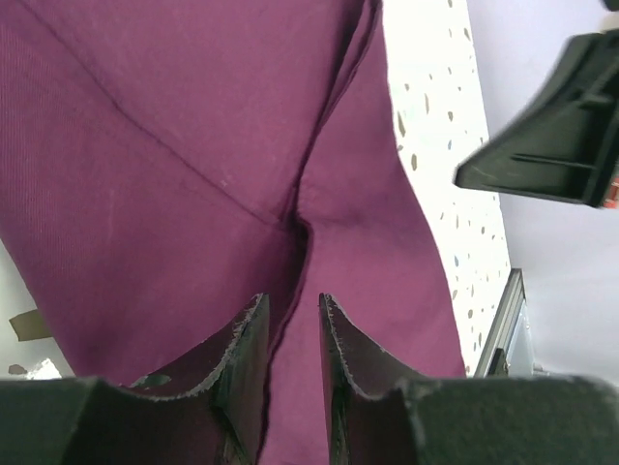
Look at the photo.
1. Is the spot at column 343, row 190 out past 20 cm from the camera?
Yes.
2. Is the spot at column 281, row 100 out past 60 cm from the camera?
No.
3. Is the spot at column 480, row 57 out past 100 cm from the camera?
No.
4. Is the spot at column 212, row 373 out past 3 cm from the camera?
Yes.
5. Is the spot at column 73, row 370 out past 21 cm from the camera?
No.
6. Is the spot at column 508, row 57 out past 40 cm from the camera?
Yes.
